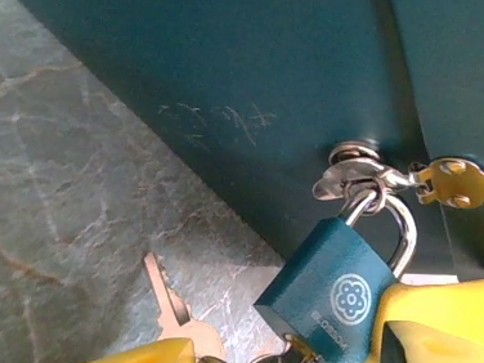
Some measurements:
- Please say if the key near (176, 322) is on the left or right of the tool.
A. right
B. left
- B
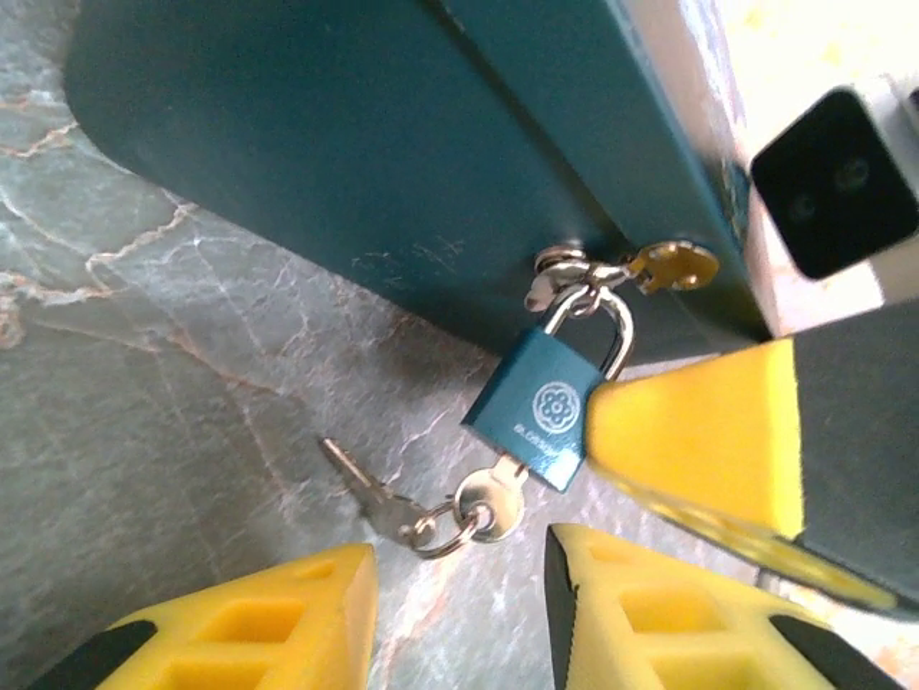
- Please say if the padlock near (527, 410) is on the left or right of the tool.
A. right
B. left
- A
